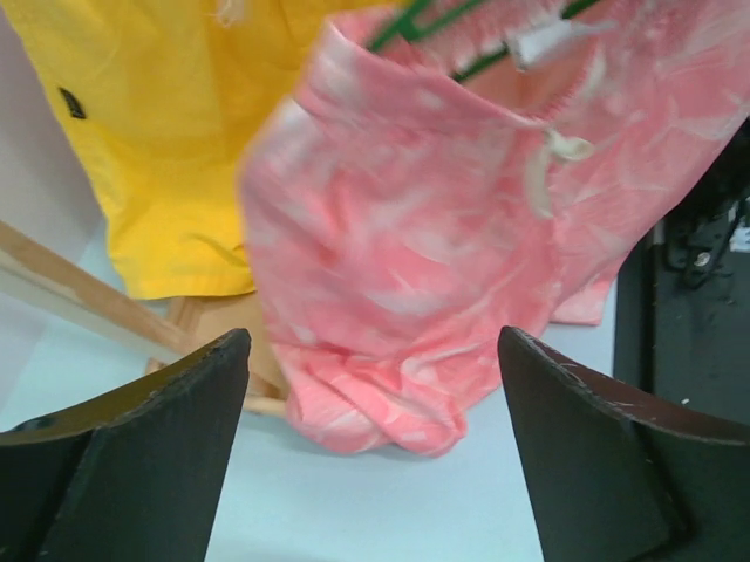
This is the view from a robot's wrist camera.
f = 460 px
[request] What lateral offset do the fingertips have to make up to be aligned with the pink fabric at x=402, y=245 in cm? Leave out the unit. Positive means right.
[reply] +2.0
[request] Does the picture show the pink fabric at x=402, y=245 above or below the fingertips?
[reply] above
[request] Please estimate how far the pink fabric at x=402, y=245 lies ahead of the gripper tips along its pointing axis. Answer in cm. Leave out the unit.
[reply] 16.2
